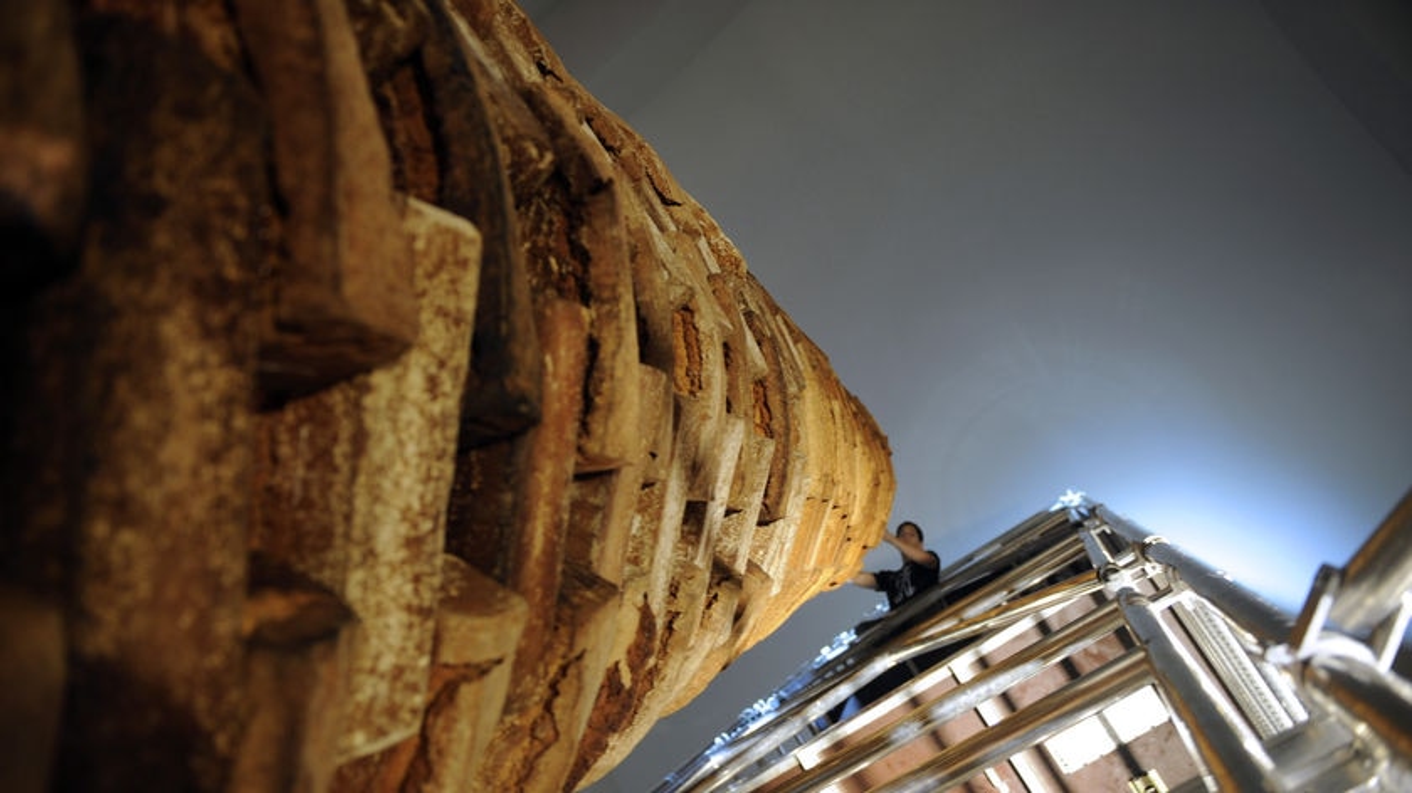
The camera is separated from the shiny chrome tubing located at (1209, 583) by 4.97 meters.
